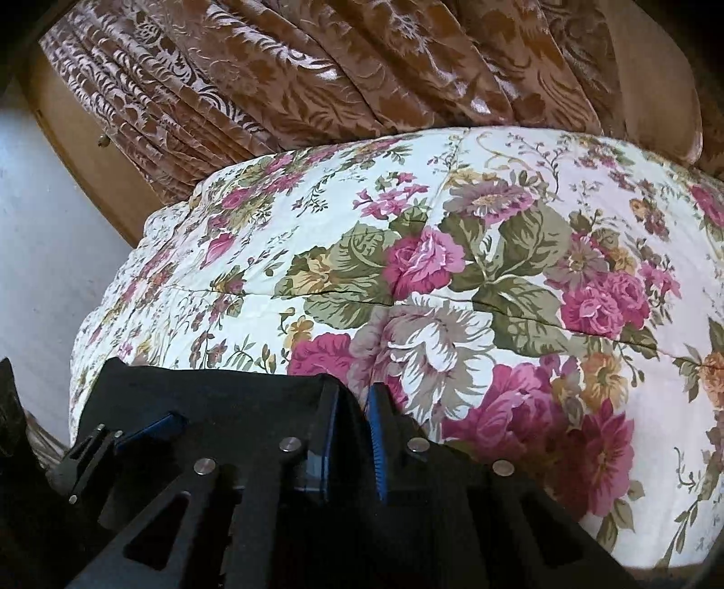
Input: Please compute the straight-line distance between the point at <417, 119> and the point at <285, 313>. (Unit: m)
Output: 0.318 m
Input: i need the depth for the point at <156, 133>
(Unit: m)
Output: 0.385 m
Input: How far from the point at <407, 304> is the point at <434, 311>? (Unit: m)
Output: 0.014 m
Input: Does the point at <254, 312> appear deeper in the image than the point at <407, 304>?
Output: yes
